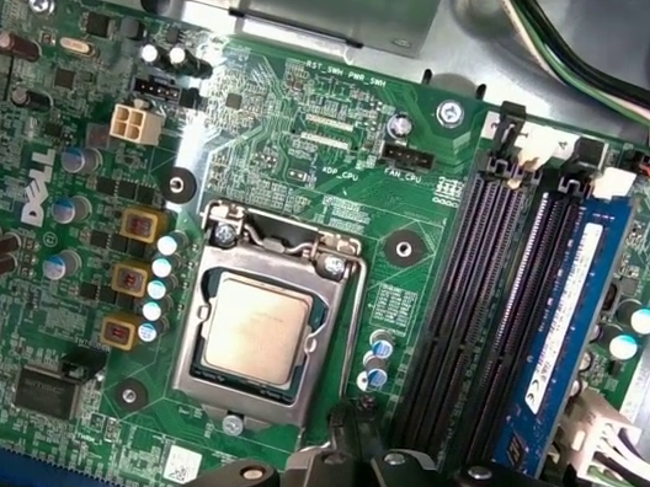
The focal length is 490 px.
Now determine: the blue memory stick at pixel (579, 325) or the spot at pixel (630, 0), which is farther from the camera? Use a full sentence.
In this photo, of the blue memory stick at pixel (579, 325) and the spot at pixel (630, 0), the more distant one is the spot at pixel (630, 0).

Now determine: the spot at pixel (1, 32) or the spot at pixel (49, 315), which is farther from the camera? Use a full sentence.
In this photo, of the spot at pixel (1, 32) and the spot at pixel (49, 315), the more distant one is the spot at pixel (49, 315).

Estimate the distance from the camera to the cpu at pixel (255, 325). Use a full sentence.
The camera sees the cpu at pixel (255, 325) at a depth of 16 cm.

